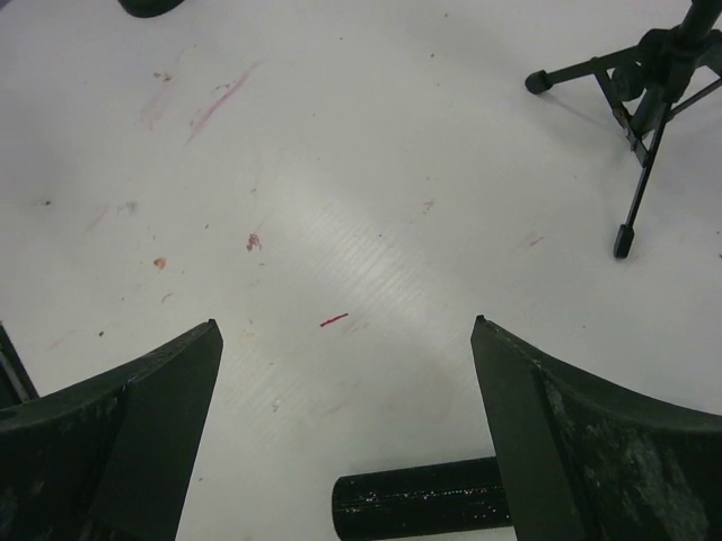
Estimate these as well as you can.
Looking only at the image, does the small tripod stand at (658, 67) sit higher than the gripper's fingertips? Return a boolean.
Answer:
true
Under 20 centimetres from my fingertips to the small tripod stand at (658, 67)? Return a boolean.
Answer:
false
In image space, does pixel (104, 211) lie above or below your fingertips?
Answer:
above
